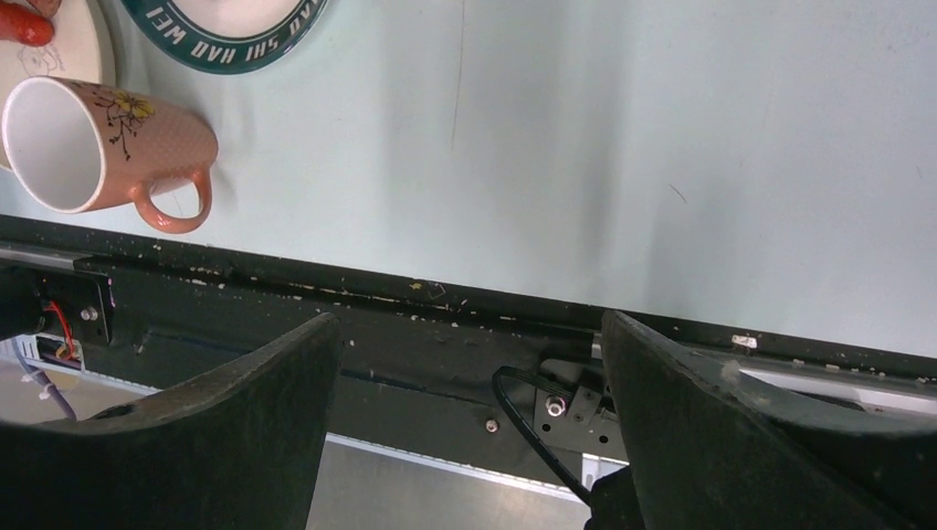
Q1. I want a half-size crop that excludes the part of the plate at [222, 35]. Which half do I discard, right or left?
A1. left

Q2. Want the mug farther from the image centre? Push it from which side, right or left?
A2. right

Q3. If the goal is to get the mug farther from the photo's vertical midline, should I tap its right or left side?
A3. right

